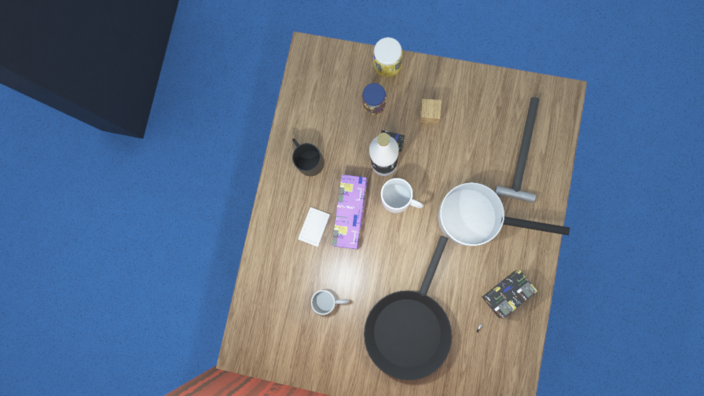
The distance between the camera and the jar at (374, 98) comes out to 1.47 m.
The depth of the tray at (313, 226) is 1.53 m.
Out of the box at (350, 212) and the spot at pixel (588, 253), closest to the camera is the box at (350, 212).
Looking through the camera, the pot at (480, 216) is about 1.49 m away.
